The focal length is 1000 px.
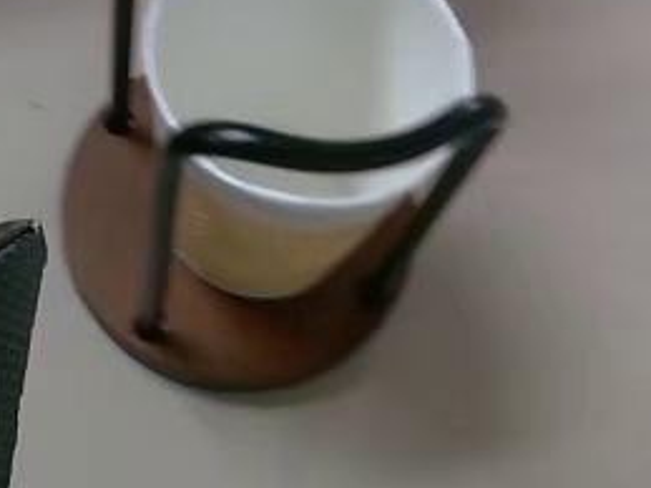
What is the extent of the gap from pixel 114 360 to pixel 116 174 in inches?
2.02

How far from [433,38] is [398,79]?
0.016 meters

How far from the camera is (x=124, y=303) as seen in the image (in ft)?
0.874

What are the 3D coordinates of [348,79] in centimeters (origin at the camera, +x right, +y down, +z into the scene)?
(0.6, -4.1, 24.1)

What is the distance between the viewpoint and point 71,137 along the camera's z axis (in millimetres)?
302

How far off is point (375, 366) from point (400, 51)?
9.7cm

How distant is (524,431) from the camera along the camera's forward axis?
11.34 inches

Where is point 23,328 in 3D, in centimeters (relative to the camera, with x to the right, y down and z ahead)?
(-3.0, 0.8, 9.8)

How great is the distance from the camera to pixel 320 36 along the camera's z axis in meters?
0.237

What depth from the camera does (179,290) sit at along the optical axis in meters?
0.267

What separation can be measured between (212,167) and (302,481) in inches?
4.38

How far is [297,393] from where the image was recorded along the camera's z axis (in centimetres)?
27.8

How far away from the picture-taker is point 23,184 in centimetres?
29.3

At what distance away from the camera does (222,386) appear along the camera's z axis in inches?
10.49

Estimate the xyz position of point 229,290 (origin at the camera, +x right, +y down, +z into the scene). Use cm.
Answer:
(-2.5, 1.2, 26.5)

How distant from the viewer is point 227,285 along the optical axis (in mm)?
261
